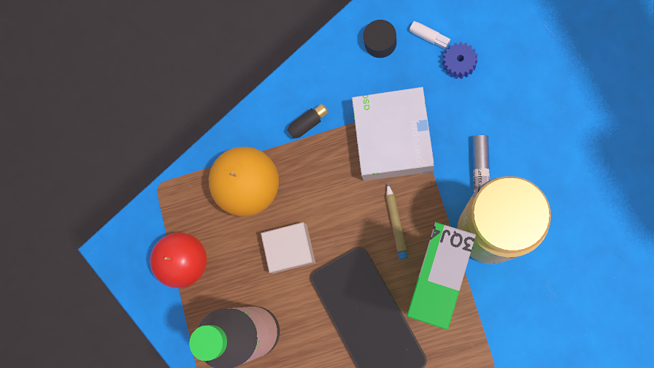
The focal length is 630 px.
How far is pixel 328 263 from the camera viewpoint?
2.359 ft

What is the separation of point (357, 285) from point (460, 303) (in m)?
0.115

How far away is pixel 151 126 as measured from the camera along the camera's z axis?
5.906ft

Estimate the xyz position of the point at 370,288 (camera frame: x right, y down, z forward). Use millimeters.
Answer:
(49, 117, 707)

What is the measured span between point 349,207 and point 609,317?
306 millimetres

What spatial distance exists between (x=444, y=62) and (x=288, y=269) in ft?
0.991

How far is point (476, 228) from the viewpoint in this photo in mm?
564

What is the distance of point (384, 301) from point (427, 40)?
311mm

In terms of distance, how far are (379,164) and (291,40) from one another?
1.164m

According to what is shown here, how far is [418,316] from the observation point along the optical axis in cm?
52.4

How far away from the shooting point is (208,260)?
746 mm

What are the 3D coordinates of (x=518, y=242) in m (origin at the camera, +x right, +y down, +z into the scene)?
(0.168, 0.052, 0.556)

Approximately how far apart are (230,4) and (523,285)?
1.392 metres

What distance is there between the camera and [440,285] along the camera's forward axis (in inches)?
20.71

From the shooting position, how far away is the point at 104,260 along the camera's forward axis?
766mm

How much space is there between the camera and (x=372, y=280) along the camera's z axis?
708mm

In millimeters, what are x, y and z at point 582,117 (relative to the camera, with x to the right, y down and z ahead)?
(291, -75, 719)

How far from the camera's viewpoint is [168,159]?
1776mm
